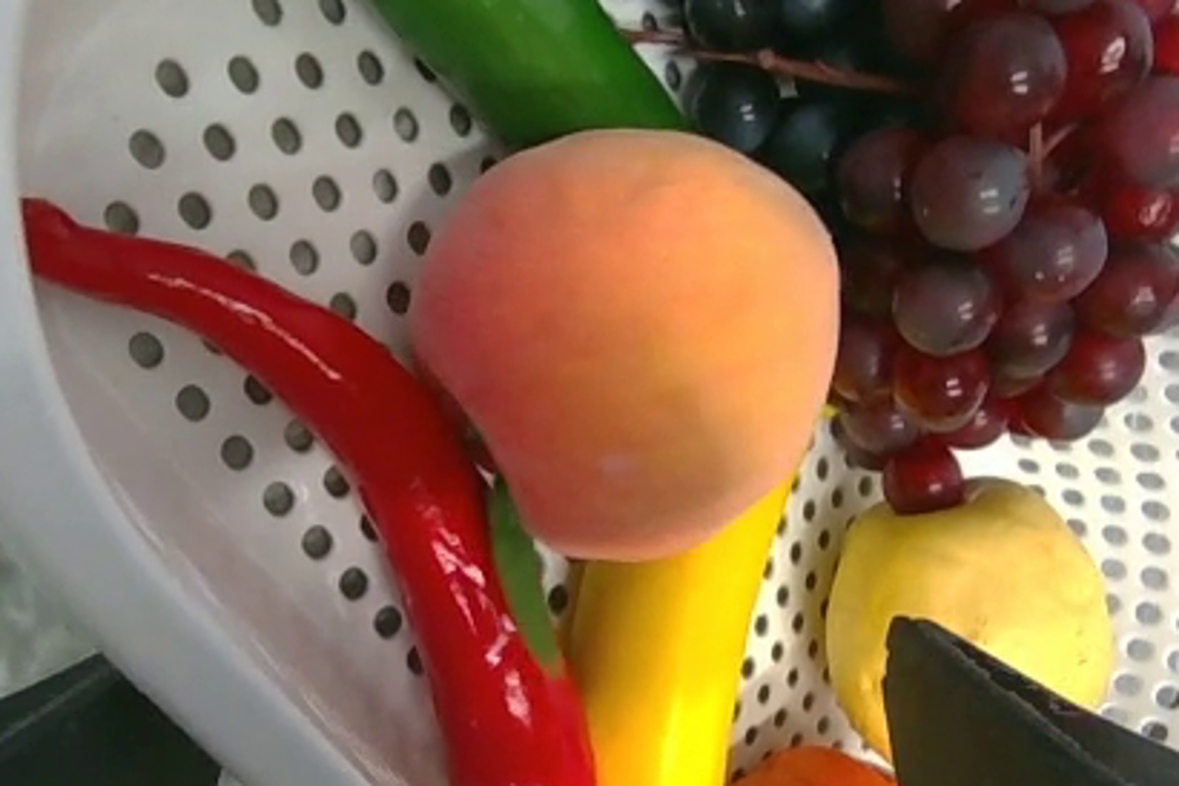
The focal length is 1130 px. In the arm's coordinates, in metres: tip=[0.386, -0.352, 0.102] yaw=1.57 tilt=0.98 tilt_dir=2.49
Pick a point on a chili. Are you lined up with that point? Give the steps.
Chili: pixel (405, 557)
Spot straight below the gripper: (312, 552)
Gap right in the image ≈ 0.009 m
Gap up in the image ≈ 0.001 m
Image right, in the arm's axes = (cos(yaw), sin(yaw)) = (cos(1.57), sin(1.57)) = (0.001, 1.000)
Image up, in the arm's axes = (-sin(yaw), cos(yaw)) = (-1.000, 0.001)
Move = gap right · image right + gap up · image up = 0.009 · (0.001, 1.000) + 0.001 · (-1.000, 0.001) = (-0.001, 0.009) m
Goal = tip + move = (0.386, -0.352) + (-0.001, 0.009) = (0.385, -0.343) m
Distance to move = √((-0.001)² + 0.009²) = 0.009 m
Lined up (within 0.02 m)? 0.009 < 0.02, so yes
